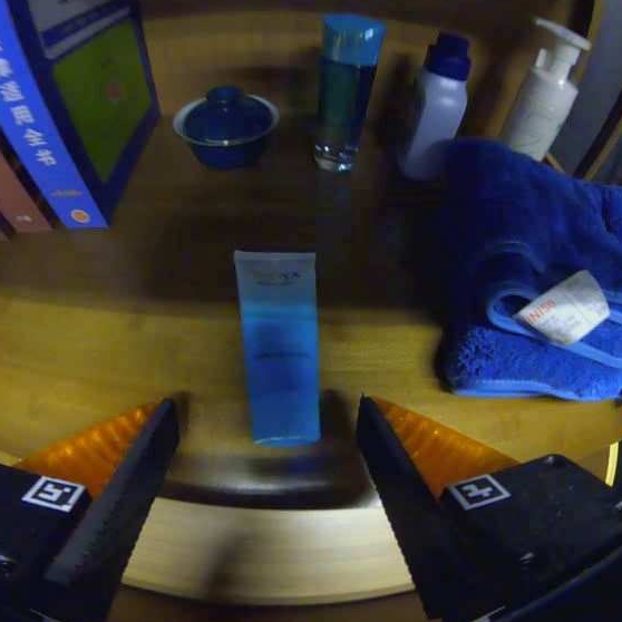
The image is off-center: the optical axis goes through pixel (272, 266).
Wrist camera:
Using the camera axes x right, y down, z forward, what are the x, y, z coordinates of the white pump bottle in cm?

20.0, -14.6, 17.8

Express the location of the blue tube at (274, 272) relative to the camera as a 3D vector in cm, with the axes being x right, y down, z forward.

0.2, 0.4, 21.5

